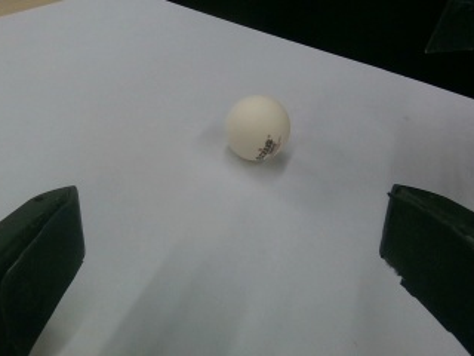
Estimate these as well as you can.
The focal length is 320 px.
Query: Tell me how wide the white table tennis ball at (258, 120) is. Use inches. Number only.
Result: 1.4
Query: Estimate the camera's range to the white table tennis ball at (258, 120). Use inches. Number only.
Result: 7.1
